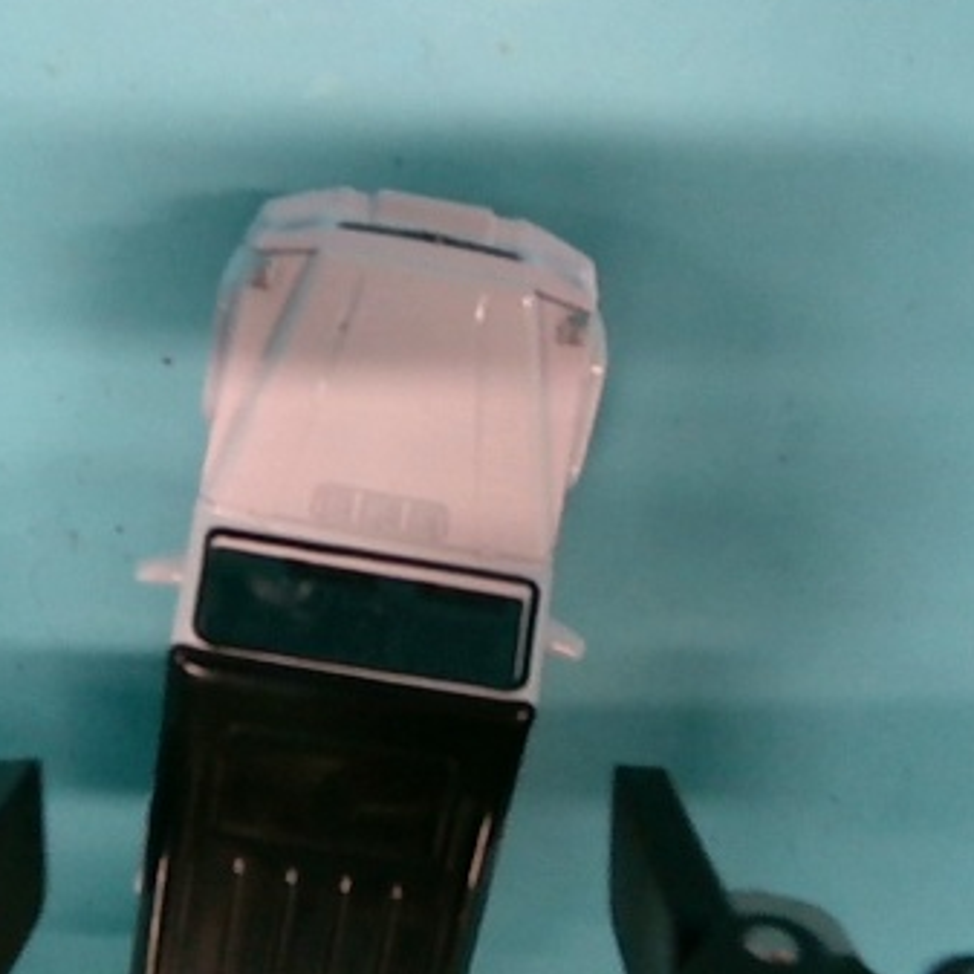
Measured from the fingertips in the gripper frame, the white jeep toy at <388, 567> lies 0.01 m right, 0.04 m up and 0.03 m back.
